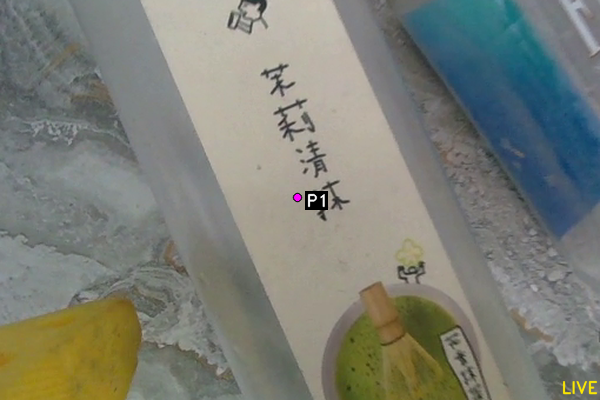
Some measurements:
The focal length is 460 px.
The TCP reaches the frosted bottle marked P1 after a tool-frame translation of 13 mm left, 28 mm up and 2 mm forward.
